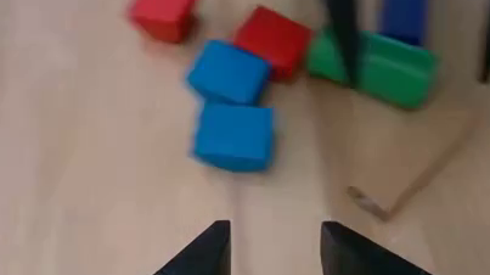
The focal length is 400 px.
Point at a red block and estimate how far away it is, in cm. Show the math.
Location: (162, 6)
Endpoints: (130, 5), (192, 15)
Span in the image = √((192 - 130)² + (15 - 5)²) = 63 px
Real span ≈ 3.7 cm
Depth = focal length · real span / span in the image = 400 · 3.7 / 63 = 23.5 cm
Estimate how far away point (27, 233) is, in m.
0.208
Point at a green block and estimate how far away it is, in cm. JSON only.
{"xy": [396, 66], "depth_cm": 20.0}
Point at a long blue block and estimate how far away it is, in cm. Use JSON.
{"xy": [405, 0], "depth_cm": 22.5}
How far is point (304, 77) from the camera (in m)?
0.228
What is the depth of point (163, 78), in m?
0.235
